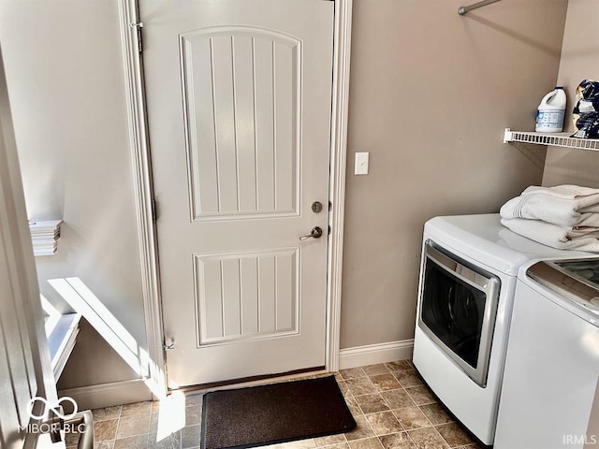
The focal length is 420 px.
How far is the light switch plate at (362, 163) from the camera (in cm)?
218.0
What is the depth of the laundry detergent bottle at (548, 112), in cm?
223.0
